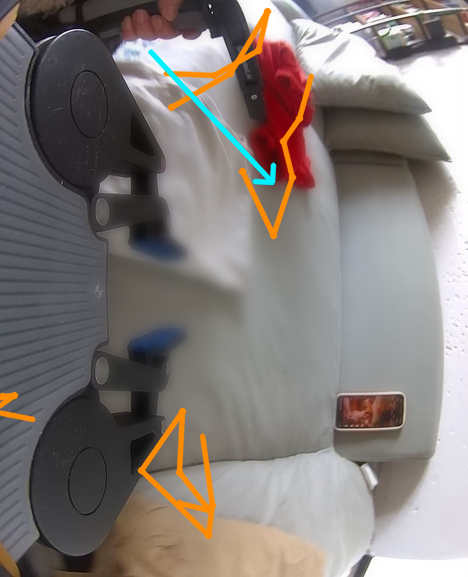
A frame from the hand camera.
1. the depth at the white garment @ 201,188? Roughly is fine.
Roughly 25 centimetres.
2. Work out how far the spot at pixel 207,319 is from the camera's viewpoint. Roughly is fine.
Estimated at 24 centimetres.
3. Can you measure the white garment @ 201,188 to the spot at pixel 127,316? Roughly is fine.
Roughly 14 centimetres.
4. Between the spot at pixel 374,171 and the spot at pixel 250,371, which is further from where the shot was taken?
The spot at pixel 374,171 lies farther out.
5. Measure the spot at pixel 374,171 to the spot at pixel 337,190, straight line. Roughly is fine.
I get 15 centimetres.
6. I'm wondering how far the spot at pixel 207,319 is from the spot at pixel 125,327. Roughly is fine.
8 centimetres
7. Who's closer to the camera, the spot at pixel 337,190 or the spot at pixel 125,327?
The spot at pixel 125,327 is closer to the camera.
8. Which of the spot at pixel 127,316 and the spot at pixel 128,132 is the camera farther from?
The spot at pixel 127,316 is further.
